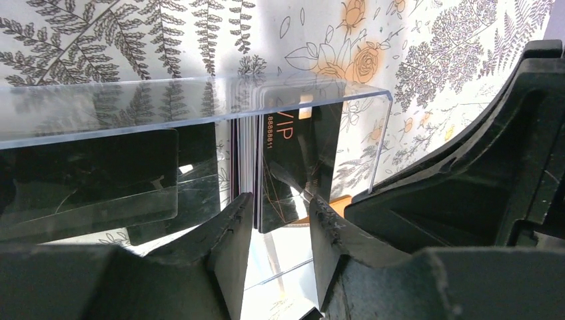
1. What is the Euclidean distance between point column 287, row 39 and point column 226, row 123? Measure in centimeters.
Close to 6.0 centimeters.
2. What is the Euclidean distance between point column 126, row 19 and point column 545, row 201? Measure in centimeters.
Close to 16.7 centimeters.
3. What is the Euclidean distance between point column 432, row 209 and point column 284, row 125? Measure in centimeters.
Close to 8.0 centimeters.
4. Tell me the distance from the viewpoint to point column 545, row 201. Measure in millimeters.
87 millimeters or so.
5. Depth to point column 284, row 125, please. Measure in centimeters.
Roughly 14.8 centimeters.
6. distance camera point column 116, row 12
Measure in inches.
The camera is 4.6 inches from point column 116, row 12.
